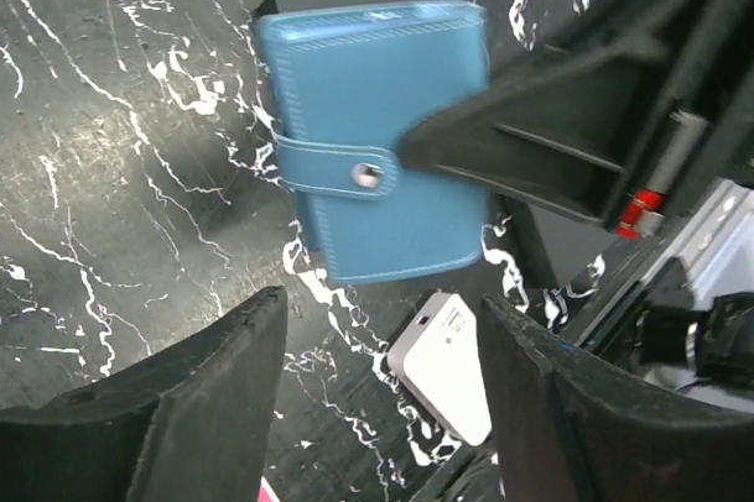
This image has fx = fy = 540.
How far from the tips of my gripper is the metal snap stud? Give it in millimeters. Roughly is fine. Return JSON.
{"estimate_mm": 71}
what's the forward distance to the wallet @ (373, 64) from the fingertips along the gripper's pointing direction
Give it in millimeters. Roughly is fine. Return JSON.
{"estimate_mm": 85}
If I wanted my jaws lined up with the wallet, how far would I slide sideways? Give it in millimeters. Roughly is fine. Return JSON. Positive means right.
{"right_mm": -3}
